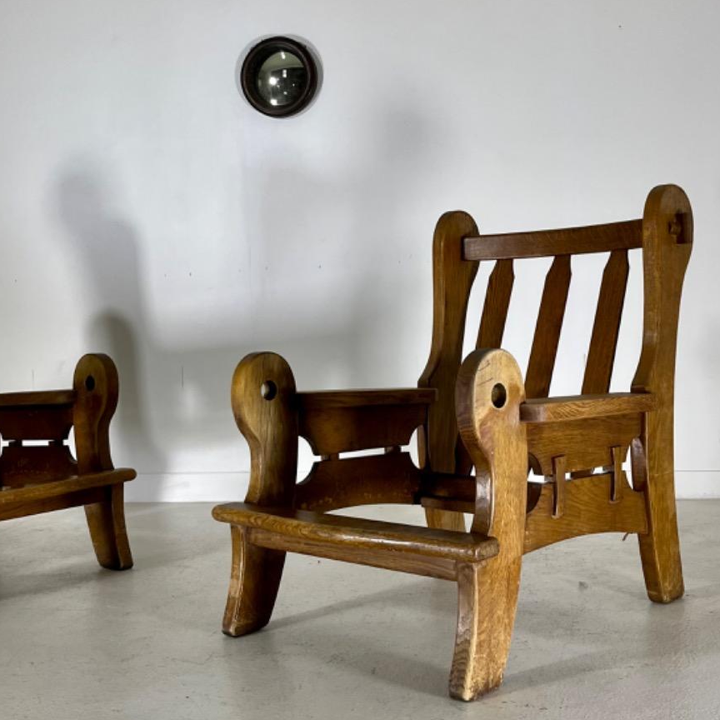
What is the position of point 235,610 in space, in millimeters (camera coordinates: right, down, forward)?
(-255, 514, 2161)

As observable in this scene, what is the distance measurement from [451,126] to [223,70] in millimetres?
881

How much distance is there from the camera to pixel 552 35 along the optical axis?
3.65m

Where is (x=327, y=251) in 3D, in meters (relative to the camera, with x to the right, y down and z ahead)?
(-0.12, -0.40, 3.84)

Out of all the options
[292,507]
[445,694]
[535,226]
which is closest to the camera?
[445,694]

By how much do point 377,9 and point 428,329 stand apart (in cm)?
119

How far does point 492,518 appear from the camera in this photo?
5.88 ft

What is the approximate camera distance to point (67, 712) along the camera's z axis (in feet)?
5.83

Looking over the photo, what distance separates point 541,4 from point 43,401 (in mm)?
2197

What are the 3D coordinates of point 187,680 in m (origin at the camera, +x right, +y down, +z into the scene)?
(-0.31, 0.58, 1.92)

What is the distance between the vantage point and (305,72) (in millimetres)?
3771

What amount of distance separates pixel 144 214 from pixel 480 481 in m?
2.49

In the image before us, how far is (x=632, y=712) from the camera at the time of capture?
167 cm

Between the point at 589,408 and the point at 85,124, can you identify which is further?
the point at 85,124

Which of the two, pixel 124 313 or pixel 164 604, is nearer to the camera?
pixel 164 604

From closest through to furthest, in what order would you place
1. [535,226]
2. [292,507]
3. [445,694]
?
[445,694] < [292,507] < [535,226]

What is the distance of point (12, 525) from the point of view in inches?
143

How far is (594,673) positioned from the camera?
187 cm

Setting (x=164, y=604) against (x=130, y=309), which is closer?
(x=164, y=604)

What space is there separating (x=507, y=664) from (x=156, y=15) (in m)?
2.88

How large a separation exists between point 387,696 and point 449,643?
0.31 meters

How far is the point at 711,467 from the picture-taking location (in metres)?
3.65

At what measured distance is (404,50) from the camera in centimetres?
375
